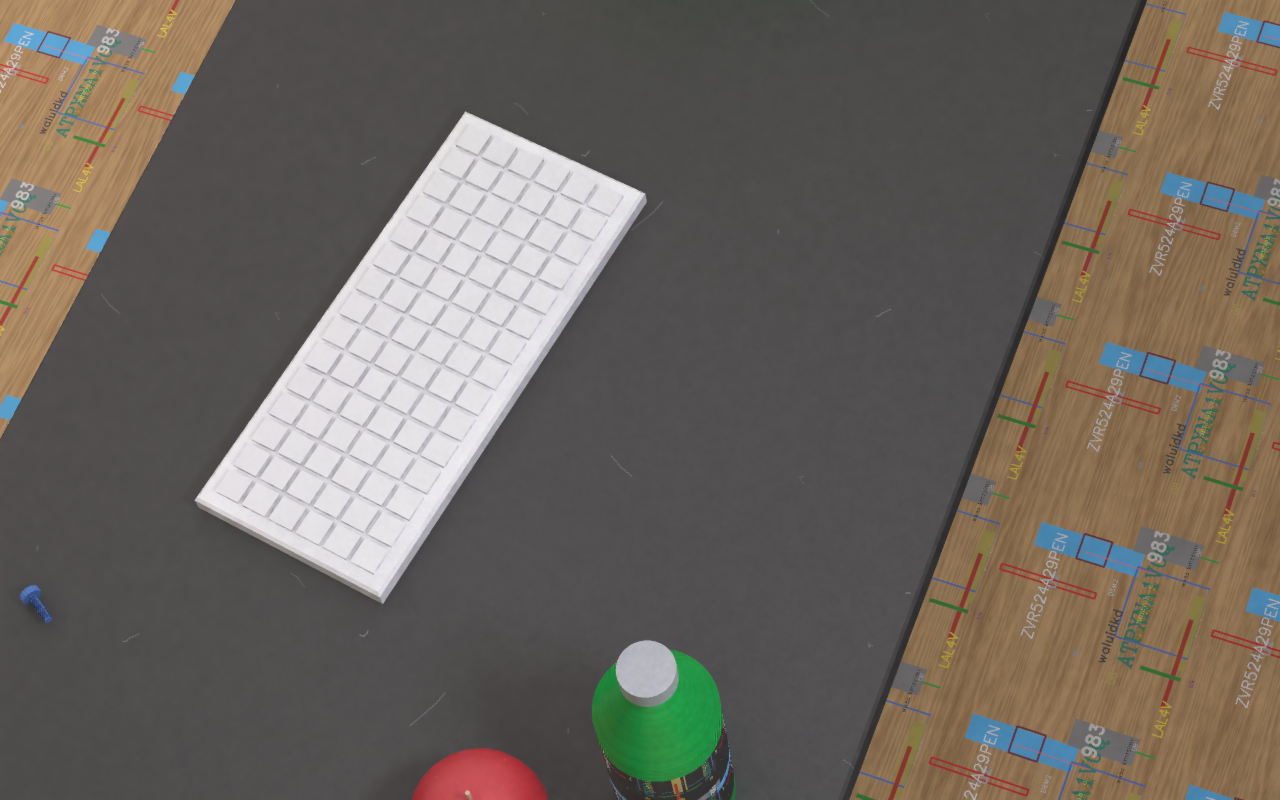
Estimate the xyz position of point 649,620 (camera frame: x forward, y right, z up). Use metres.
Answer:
(1.570, 0.005, -0.125)

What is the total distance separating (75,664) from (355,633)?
163 mm

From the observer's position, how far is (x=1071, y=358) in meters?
2.395

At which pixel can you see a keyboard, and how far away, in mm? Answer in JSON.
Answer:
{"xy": [421, 356], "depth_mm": 1645}

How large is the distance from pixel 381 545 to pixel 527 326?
0.525 ft

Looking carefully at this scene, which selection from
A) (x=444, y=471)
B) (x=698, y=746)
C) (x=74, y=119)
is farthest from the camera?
(x=74, y=119)

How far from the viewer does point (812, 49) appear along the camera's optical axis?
1735mm

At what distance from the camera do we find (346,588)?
5.238 feet

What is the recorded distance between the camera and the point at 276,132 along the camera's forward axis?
1.744m

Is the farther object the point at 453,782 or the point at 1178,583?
the point at 1178,583

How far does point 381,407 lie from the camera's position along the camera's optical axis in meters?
1.629

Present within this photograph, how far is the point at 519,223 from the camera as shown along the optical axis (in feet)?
5.502

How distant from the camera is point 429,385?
163.6 cm

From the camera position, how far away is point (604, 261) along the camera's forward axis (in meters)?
1.672

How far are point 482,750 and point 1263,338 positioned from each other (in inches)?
44.14

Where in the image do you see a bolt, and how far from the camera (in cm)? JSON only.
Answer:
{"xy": [33, 599], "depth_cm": 160.3}

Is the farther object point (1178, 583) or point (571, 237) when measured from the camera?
point (1178, 583)

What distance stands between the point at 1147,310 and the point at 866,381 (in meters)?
0.845

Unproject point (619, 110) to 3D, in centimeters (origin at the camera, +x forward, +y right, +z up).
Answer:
(172.7, -1.3, 18.0)
